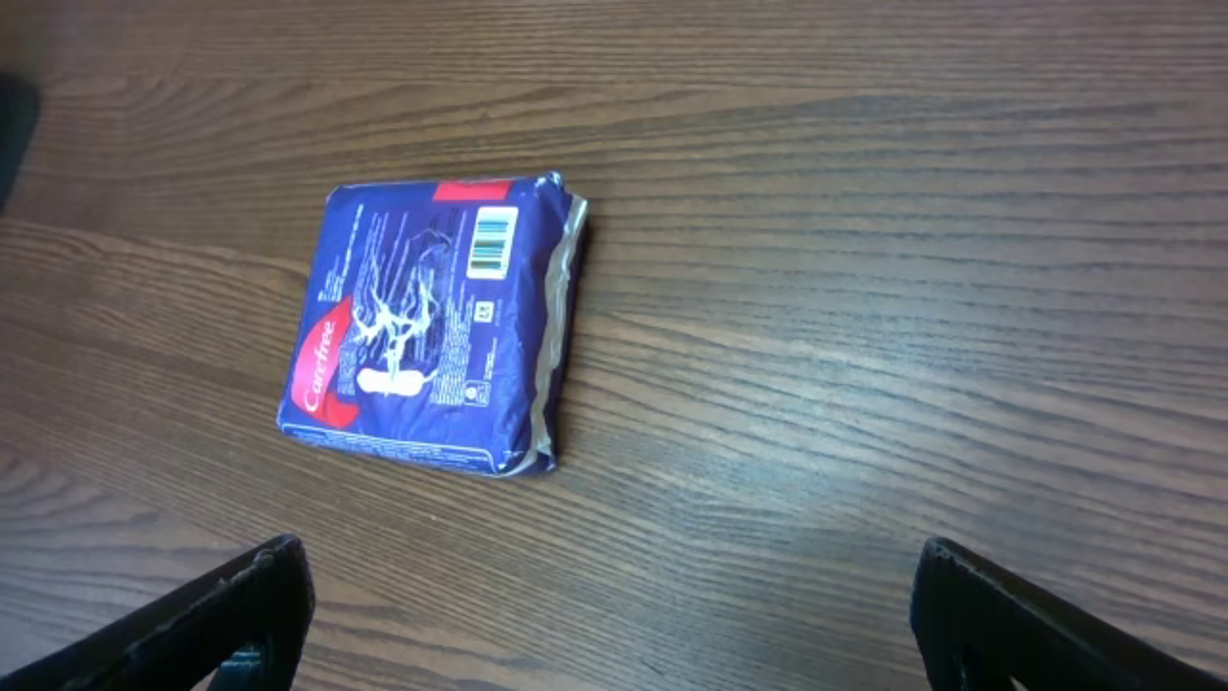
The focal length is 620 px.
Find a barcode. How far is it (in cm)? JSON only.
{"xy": [495, 217], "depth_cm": 26.7}
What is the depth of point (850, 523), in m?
0.251
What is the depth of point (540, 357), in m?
0.268
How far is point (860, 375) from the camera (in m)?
0.262
